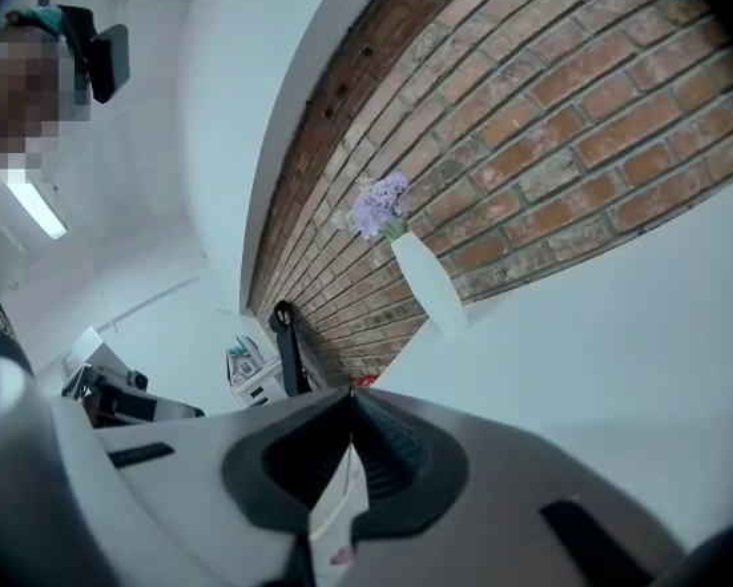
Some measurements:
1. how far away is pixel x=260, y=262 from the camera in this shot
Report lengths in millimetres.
Approximately 1305 mm.
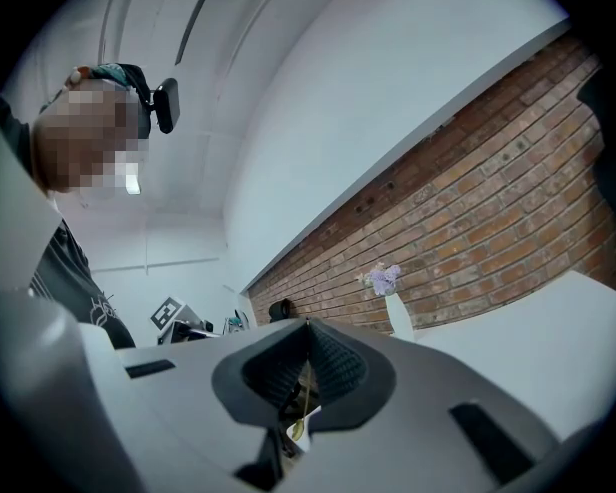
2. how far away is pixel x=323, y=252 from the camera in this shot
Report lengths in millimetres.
Approximately 969 mm.
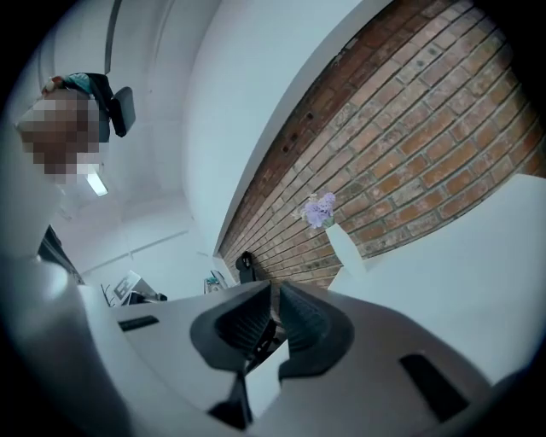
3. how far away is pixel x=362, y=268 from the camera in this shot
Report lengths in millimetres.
Approximately 386 mm.
